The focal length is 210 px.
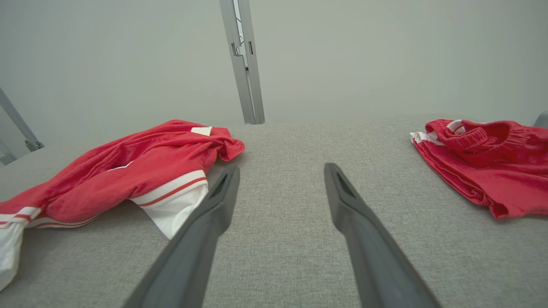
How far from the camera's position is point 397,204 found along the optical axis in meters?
0.23

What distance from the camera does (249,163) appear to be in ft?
1.02

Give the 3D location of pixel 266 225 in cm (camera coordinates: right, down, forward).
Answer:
(-0.7, 7.6, 21.9)

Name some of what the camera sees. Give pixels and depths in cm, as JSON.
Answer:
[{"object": "garment", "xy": [141, 163], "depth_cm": 23.4}]

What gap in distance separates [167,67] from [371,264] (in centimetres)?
79.6

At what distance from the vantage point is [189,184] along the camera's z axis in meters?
0.22

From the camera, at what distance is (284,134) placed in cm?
39.0

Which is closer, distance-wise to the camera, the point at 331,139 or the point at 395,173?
the point at 395,173

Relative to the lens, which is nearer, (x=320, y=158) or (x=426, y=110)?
(x=320, y=158)

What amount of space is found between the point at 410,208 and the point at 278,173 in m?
0.15

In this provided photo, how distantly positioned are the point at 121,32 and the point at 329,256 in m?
0.83

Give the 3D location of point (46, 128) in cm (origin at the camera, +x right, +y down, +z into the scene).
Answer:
(-98.2, -10.6, 87.2)

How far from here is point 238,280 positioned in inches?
7.03

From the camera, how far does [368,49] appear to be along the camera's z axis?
1.994 feet

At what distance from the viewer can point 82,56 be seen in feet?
2.27

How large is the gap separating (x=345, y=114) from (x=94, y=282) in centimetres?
71.6

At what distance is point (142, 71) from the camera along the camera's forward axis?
70.3cm

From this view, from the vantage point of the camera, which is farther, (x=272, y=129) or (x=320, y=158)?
(x=272, y=129)
